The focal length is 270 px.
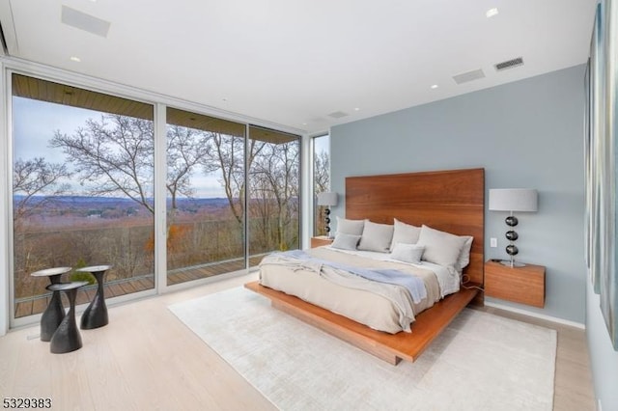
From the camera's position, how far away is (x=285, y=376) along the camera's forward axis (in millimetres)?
2191

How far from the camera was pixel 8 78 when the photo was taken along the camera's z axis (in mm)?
2945

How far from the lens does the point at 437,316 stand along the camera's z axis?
269cm

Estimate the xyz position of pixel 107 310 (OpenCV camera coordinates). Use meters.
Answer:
(-2.55, 1.33, 3.41)

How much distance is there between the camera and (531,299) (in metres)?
3.01

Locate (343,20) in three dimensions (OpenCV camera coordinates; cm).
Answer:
(29, -158, 230)

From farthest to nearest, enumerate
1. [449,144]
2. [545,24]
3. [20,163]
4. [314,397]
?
[449,144] → [20,163] → [545,24] → [314,397]

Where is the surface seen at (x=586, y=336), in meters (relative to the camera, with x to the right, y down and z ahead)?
(2.84, 1.34, 2.75)

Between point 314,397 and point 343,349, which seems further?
point 343,349

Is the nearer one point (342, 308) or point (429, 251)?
point (342, 308)

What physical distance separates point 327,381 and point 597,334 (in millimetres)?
1965

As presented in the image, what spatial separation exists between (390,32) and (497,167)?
2.35 m

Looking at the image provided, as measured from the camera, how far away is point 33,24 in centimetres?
237

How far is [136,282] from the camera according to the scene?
393cm

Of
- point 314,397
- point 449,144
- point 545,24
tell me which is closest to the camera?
point 314,397

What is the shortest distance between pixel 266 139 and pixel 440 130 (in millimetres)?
3253

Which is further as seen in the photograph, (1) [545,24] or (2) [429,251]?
(2) [429,251]

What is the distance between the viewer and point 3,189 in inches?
112

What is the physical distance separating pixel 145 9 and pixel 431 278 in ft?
12.1

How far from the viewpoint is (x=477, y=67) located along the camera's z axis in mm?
3078

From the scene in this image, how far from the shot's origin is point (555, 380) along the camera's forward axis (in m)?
2.14

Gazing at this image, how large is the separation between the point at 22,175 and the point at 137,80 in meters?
1.70

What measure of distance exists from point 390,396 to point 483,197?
2.87 m
